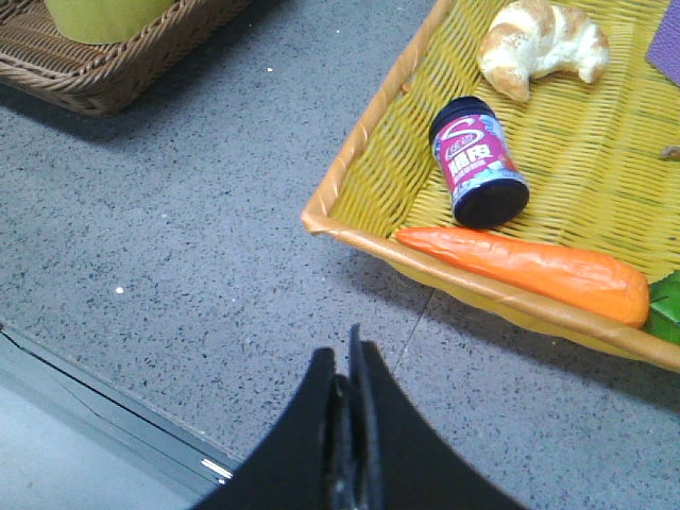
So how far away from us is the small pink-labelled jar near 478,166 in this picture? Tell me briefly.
In this image, the depth of the small pink-labelled jar near 478,166 is roughly 32.1 centimeters.
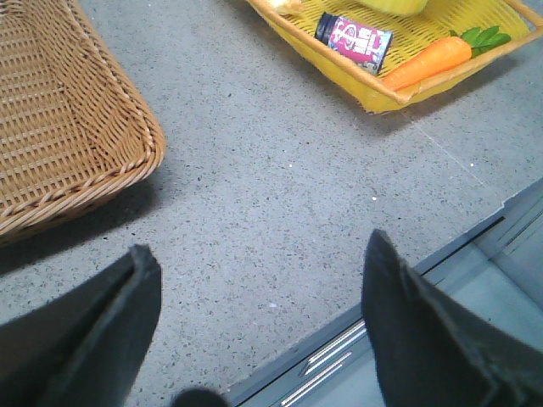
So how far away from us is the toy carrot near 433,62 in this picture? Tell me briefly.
In this image, the depth of the toy carrot near 433,62 is roughly 44.7 centimeters.
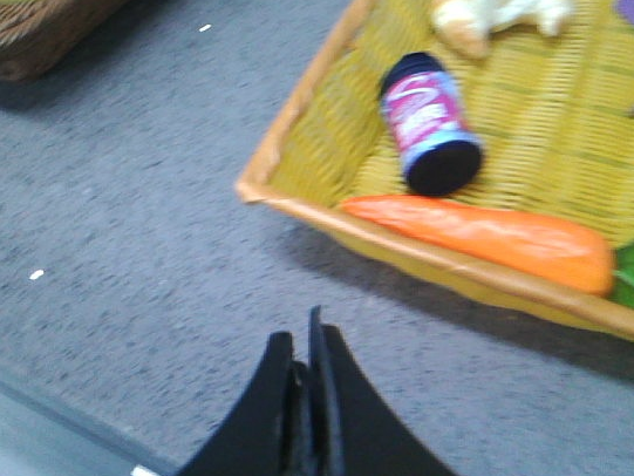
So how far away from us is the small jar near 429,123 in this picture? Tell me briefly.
In this image, the depth of the small jar near 429,123 is roughly 32.8 centimeters.
